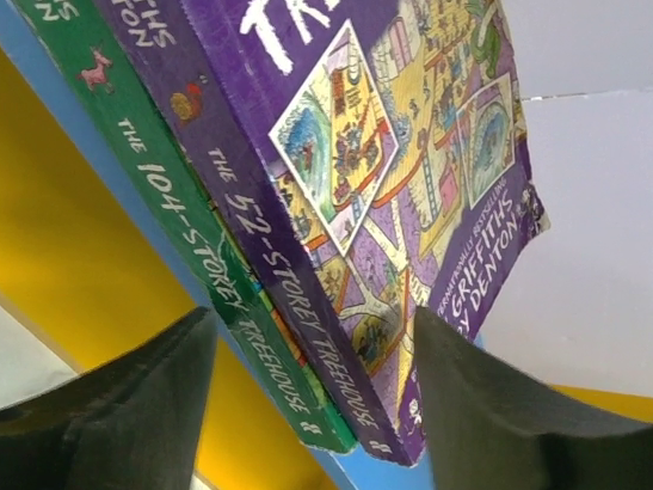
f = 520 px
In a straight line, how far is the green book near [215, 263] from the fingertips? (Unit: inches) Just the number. 1.4
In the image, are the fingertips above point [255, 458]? yes
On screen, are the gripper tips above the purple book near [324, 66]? no
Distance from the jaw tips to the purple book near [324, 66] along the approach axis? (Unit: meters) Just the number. 0.018
